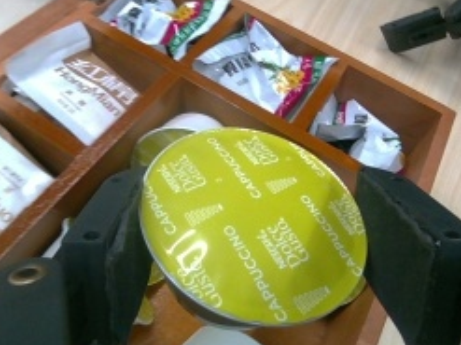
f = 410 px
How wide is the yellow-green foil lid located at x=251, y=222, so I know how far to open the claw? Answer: 5.0 centimetres
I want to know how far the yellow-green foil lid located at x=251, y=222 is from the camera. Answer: 9.0 centimetres
